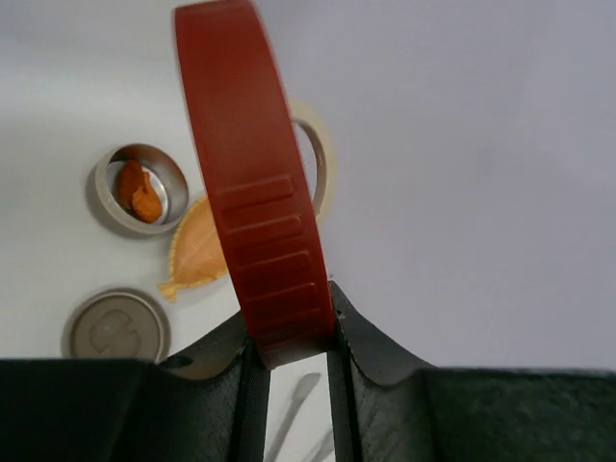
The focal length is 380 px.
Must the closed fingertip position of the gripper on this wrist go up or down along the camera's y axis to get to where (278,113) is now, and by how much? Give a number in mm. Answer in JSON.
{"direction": "up", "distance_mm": 45}

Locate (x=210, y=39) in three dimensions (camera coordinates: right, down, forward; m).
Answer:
(-0.021, -0.041, 0.080)

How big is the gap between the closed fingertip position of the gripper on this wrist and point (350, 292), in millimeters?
603

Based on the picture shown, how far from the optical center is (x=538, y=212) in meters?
0.516

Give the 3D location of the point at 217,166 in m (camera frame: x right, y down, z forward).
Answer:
(-0.019, -0.014, 0.077)

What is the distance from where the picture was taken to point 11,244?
0.374 m

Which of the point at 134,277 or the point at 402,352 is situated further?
the point at 134,277

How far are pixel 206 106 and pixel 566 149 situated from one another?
0.544 metres

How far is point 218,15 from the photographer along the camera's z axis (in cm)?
8.2

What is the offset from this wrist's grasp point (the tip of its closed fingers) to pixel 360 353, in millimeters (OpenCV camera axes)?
(15, 6, -68)

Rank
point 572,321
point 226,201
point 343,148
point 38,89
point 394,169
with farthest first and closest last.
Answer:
point 343,148 → point 394,169 → point 572,321 → point 38,89 → point 226,201

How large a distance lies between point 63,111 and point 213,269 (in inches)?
10.39

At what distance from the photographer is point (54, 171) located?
16.64 inches

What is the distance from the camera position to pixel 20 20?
44.0 cm

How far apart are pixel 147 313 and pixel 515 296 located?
1.685 ft

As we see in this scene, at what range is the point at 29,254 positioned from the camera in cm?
38.4

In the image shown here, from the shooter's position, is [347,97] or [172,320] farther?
[347,97]

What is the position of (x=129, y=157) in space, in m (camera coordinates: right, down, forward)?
(-0.229, -0.098, 0.480)

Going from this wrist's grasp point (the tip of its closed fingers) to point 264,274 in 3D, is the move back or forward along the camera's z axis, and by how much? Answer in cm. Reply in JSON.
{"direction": "back", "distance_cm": 6.2}

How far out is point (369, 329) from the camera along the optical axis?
0.098 metres

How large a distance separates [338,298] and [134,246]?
41.3 centimetres

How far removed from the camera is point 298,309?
0.093 meters

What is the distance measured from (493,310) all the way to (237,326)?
1.913 ft

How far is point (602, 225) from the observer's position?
47.8cm

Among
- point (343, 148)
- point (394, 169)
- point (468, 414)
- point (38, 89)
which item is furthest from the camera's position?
point (343, 148)

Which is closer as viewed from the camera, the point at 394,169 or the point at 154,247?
the point at 154,247

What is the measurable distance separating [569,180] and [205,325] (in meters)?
0.520
